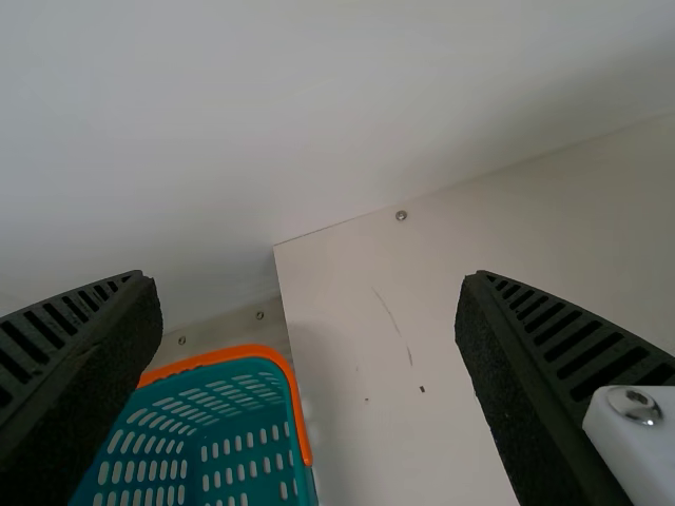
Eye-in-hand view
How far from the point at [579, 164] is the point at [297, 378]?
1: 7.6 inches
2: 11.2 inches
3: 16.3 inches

3

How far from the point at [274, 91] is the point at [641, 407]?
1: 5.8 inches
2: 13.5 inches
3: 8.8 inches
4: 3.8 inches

2

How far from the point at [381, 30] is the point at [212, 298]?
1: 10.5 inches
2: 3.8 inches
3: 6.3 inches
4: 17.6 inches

4

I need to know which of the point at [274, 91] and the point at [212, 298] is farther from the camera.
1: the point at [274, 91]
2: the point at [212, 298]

2

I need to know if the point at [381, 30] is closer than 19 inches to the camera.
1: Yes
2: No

1

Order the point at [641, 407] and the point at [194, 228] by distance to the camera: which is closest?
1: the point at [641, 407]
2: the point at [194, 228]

1

